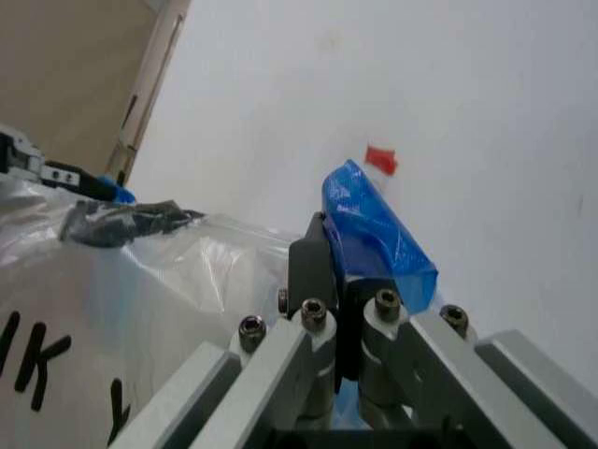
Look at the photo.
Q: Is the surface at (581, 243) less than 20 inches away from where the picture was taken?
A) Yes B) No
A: A
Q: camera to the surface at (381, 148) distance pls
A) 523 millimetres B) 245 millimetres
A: A
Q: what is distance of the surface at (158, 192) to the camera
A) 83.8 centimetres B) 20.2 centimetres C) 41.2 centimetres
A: A
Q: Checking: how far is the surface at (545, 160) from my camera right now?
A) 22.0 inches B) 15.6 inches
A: B
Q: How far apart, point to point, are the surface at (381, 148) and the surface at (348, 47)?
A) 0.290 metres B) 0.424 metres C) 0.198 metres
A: C
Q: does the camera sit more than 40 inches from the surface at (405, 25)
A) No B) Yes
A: A
